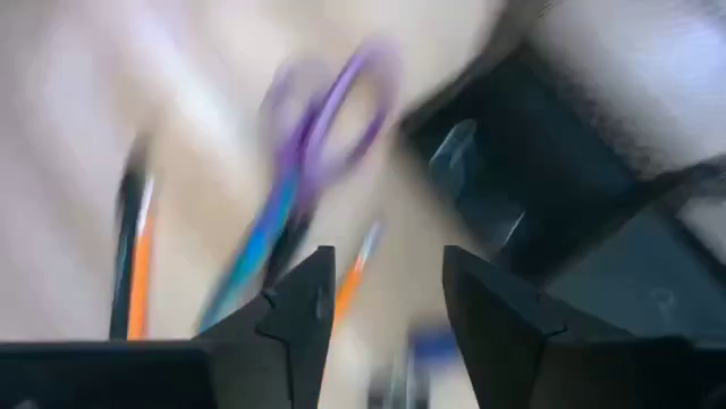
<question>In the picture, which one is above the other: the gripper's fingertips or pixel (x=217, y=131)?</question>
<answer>pixel (x=217, y=131)</answer>
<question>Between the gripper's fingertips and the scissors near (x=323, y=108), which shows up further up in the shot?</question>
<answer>the scissors near (x=323, y=108)</answer>
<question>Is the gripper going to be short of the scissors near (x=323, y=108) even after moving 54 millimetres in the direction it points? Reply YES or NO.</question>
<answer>YES</answer>
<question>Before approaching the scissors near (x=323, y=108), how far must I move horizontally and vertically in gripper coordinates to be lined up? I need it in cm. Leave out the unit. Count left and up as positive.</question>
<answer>(3.3, 3.2)</answer>
